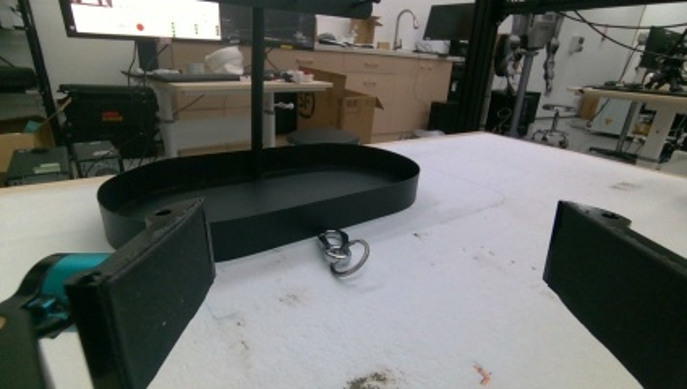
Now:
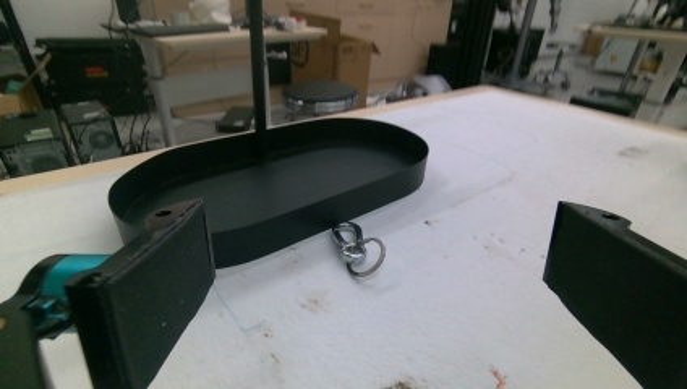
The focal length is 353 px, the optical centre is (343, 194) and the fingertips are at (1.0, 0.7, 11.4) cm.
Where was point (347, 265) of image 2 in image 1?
[330, 266]
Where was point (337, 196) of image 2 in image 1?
[326, 202]
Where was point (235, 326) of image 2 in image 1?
[208, 315]
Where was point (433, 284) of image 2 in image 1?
[418, 287]
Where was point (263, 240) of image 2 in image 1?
[248, 241]
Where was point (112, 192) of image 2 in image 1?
[102, 190]
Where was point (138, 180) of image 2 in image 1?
[130, 184]
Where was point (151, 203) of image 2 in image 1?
[142, 208]
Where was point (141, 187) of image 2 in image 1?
[133, 192]
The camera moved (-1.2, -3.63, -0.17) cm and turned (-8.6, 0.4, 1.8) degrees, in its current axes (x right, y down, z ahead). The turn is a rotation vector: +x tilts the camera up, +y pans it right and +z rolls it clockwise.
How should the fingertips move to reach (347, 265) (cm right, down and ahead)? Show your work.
Match in image 1: (330, 266)
Lens distortion: small
With the camera's turn undone = (330, 266) rotated by (8.6, -0.4, -1.8) degrees = (329, 212)
Disparity in y = 212 - 265 = -53 px
Pixels from centre = 212 - 194 = 18 px
Depth = (focal length × move down - pixels from centre × move ahead) / disparity = (353 × (-3.63) - 18 × (-0.17)) / (-53) = (-1281.39 - (-3.06)) / (-53) = -1278.33 / (-53) = 24.1 cm
Right of the camera = (x - centre x) × depth / focal length = (347 - 343) × 24.1 / 353 = 0.3 cm
Down from the camera = (y - centre y) × depth / focal length = (265 - 194) × 24.1 / 353 = 4.8 cm
Offset = (right, down, depth) - fingertips = (0.3, 4.8, 24.1) - (1.0, 0.7, 11.4) = (-0.7, 4.1, 12.7) cm
Would the fingertips close on that exact spot? no
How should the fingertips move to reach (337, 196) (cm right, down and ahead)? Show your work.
Match in image 1: (326, 202)
Lens distortion: small
With the camera's turn undone = (326, 202) rotated by (8.6, -0.4, -1.8) degrees = (323, 149)
Disparity in y = 149 - 196 = -47 px
Pixels from centre = 149 - 194 = -45 px
Depth = (focal length × move down - pixels from centre × move ahead) / disparity = (353 × (-3.63) - (-45) × (-0.17)) / (-47) = (-1281.39 - 7.65) / (-47) = -1289.04 / (-47) = 27.4 cm
Right of the camera = (x - centre x) × depth / focal length = (337 - 343) × 27.4 / 353 = -0.5 cm
Down from the camera = (y - centre y) × depth / focal length = (196 - 194) × 27.4 / 353 = 0.2 cm
Offset = (right, down, depth) - fingertips = (-0.5, 0.2, 27.4) - (1.0, 0.7, 11.4) = (-1.5, -0.5, 16.0) cm
Would the fingertips close on that exact spot? no
